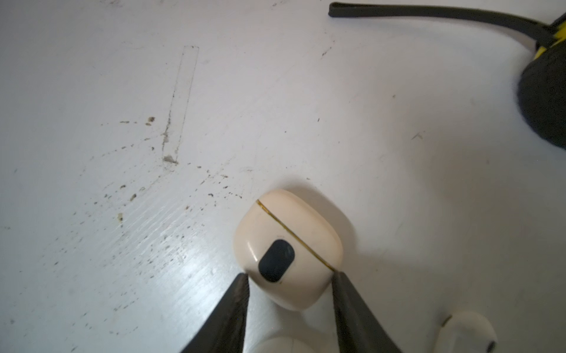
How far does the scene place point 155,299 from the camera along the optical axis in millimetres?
116

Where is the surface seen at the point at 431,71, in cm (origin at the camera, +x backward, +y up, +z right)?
(-13.3, 6.2, 9.4)

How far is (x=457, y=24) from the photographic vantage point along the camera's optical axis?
0.138 m

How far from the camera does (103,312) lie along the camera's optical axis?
116mm

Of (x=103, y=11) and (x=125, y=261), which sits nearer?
(x=125, y=261)

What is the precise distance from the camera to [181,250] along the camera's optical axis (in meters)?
0.120

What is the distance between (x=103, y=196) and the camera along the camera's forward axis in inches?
5.12

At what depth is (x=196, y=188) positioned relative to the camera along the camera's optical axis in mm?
127

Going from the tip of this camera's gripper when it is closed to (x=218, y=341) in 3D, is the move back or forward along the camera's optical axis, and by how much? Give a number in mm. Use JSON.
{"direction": "back", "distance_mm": 36}

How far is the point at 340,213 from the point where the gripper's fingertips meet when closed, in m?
0.047

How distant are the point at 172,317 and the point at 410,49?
0.218 m

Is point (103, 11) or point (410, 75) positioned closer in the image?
point (410, 75)

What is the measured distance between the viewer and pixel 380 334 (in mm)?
61

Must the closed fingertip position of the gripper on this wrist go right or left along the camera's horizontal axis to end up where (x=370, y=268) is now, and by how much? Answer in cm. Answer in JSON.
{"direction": "right", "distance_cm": 4.6}

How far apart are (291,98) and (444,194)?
0.357ft

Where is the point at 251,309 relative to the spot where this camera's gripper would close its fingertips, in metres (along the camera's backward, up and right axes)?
(-0.017, -0.022, -0.021)

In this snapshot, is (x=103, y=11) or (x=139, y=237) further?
(x=103, y=11)

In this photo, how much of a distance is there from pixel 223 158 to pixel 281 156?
38 millimetres

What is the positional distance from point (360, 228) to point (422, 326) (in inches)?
2.17

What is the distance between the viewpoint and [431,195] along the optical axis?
0.117 metres

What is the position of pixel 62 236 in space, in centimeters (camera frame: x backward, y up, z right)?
(-12.7, -3.9, -14.5)

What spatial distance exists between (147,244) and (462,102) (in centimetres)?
21.5

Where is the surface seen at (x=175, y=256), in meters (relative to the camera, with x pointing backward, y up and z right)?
(-0.120, -0.048, -0.069)

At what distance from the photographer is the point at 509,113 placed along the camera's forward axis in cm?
12.4

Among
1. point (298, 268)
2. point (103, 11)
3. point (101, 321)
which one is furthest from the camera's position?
point (103, 11)

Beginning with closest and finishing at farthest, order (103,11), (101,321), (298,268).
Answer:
(298,268)
(101,321)
(103,11)

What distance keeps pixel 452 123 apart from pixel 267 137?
117 mm
